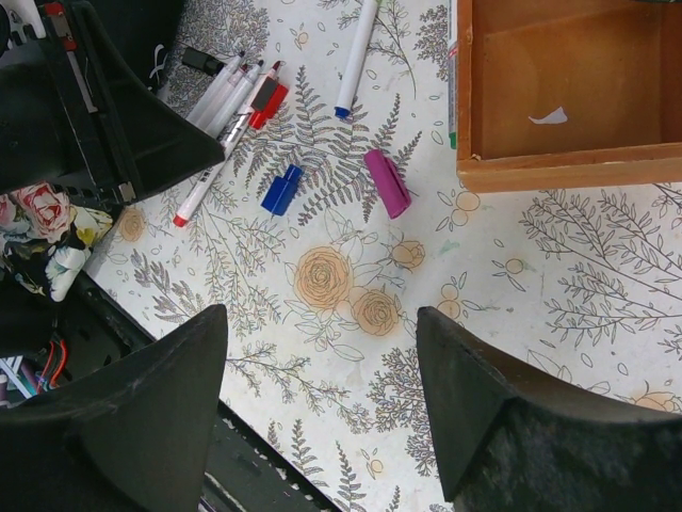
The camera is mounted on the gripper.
Question: I need the approach-axis distance from the fingertips to the white pen at 348,84. In mm, please. A rough figure will do. Use a full sentence.
Answer: The axial distance from the jaws to the white pen at 348,84 is 180 mm.

Question: How far must the jaws travel forward to reach the level of the blue cap at 283,189 in mm? A rough figure will do. Use a full sentence.
Answer: The fingertips would draw level with the blue cap at 283,189 after a forward move of 140 mm.

Question: In a straight line, how far is the wooden tray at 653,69 from the fingertips in mm? A rough figure will do. Reply in plain English.
Answer: Straight-line range from the fingertips to the wooden tray: 202 mm.

Question: Report the distance the floral cloth at 35,234 lies ahead of the fingertips along the gripper's heading. In mm, please. A rough figure will do. Use a full sentence.
Answer: For the fingertips to be even with the floral cloth at 35,234, the arm must advance 172 mm.

Question: If the gripper were to line up with the blue cap at 283,189, would it shift left or right? Use a full sentence.
Answer: The side of the gripper that the blue cap at 283,189 is on is the left.

Question: From the jaws, how far left or right is the floral cloth at 35,234 in mm? A rough figure will do. Use a full sentence.
Answer: With respect to the gripper tips, the lateral displacement of the floral cloth at 35,234 is 235 mm to the left.

